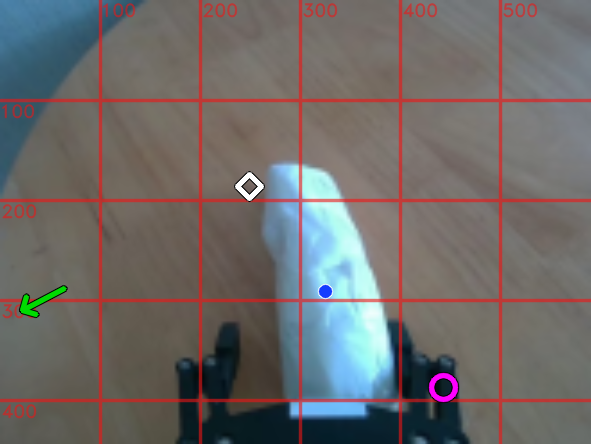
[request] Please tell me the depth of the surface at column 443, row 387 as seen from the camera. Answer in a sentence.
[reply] The camera is separated from the surface at column 443, row 387 by 12.7 centimetres.
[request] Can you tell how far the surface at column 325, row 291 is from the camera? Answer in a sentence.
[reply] The surface at column 325, row 291 sits 14.9 centimetres from the camera.
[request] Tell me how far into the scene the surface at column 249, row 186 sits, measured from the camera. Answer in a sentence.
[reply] Measured from the camera, the surface at column 249, row 186 is 22.8 centimetres away.
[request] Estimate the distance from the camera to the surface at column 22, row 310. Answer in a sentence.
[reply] Relative to the camera, the surface at column 22, row 310 sits at a depth of 19.7 centimetres.
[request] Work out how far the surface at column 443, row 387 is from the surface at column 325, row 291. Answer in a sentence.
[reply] distance from the surface at column 443, row 387 to the surface at column 325, row 291 is roughly 5.3 centimetres
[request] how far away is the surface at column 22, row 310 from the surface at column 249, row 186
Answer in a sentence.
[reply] Measured in 3D, the distance from the surface at column 249, row 186 to the surface at column 22, row 310 is 14.2 centimetres.
